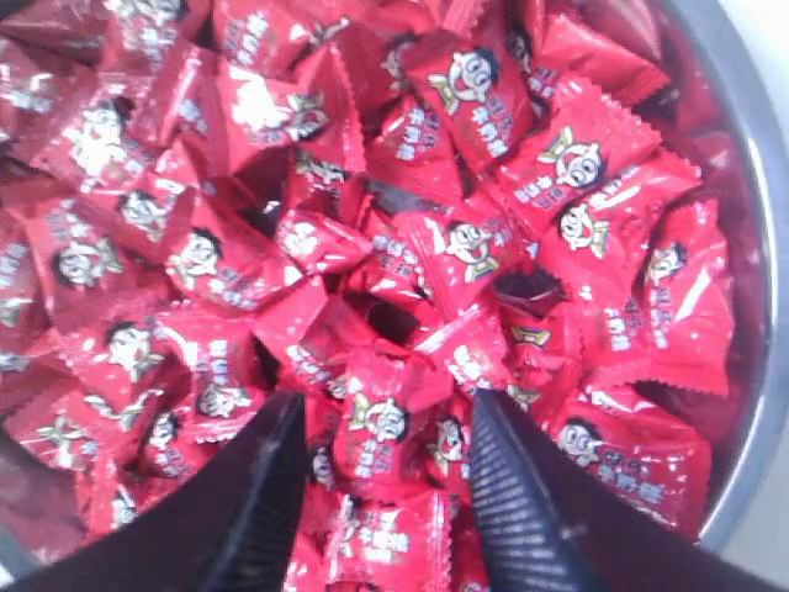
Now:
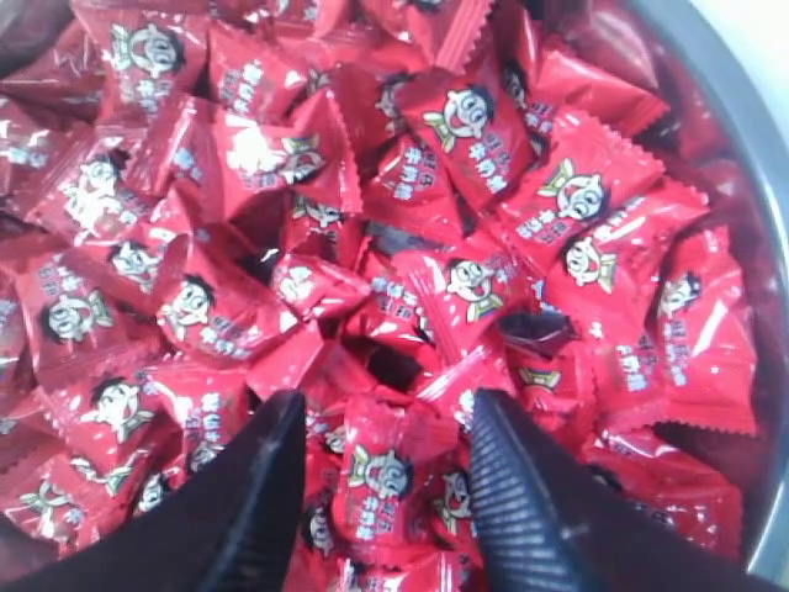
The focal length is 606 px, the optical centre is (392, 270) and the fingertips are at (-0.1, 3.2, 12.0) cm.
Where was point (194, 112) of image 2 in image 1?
[198, 63]
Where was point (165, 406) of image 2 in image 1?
[175, 350]
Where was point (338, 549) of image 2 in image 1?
[338, 485]
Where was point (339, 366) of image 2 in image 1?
[342, 320]
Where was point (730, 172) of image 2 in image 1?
[723, 144]
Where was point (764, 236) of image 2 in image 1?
[751, 210]
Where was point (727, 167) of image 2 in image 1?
[721, 139]
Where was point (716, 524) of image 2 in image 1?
[686, 475]
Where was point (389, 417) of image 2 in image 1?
[388, 368]
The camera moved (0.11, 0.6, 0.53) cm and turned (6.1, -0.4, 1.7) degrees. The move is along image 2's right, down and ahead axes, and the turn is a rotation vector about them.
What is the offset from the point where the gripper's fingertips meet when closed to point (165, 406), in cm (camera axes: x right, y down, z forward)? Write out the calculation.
Match in image 1: (175, 350)
Lens distortion: small
With the camera's turn undone = (175, 350) rotated by (-6.1, 0.4, -1.7) degrees = (179, 423)
Parallax in y = 423 - 406 = 17 px
Pixels from centre = 423 - 270 = 153 px
Depth = (focal length * move down - pixels from centre * move ahead) / parallax = (606 * 0.6 - 153 * 0.53) / 17 = (363.6 - 81.09) / 17 = 282.51 / 17 = 16.6 cm
Right of the camera = (x - centre x) * depth / focal length = (165 - 392) * 16.6 / 606 = -6.2 cm
Down from the camera = (y - centre y) * depth / focal length = (406 - 270) * 16.6 / 606 = 3.7 cm
Offset = (right, down, depth) - fingertips = (-6.2, 3.7, 16.6) - (-0.1, 3.2, 12.0) = (-6.1, 0.5, 4.6) cm
Between the fingers? no
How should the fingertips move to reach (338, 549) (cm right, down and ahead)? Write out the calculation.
Match in image 1: (338, 485)
Lens distortion: small, but there's too little parallax to triangulate reliably
Depth: about 14.2 cm
Right of the camera = (x - centre x) * depth / focal length = (338 - 392) * 14.2 / 606 = -1.3 cm
Down from the camera = (y - centre y) * depth / focal length = (549 - 270) * 14.2 / 606 = 6.5 cm
Offset = (right, down, depth) - fingertips = (-1.3, 6.5, 14.2) - (-0.1, 3.2, 12.0) = (-1.2, 3.3, 2.2) cm
Between the fingers? no
